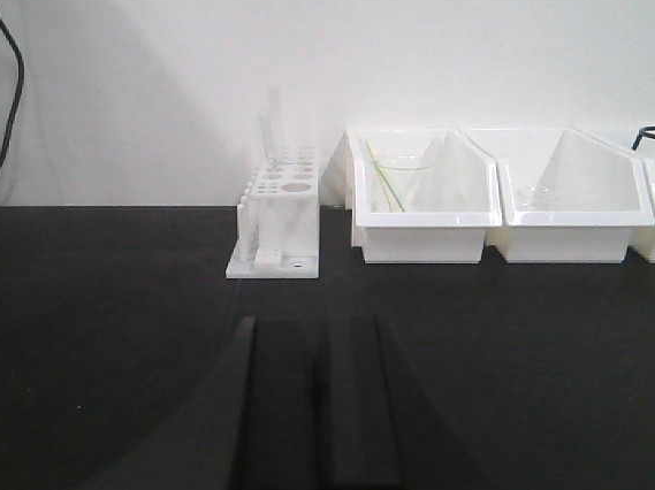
> Which one is less deep in the scene, the spot at (219, 94) or the spot at (28, 380)?
That's the spot at (28, 380).
> What is the distance between the camera and the spot at (336, 16)? Roughly is fine.
It's 0.74 m away.
> Quick one: the spot at (23, 262) or the spot at (91, 151), which is farther out from the camera?
The spot at (91, 151) is the more distant one.
> Where along the depth axis is the spot at (580, 129), counting from the camera? Roughly is fine.
Maybe 0.80 m.
> Check whether the distance from the camera to the spot at (371, 268) exceeds 1.1 m.
No.
> distance from the spot at (371, 268) to the spot at (580, 129)? Roughly is fine.
roughly 0.39 m
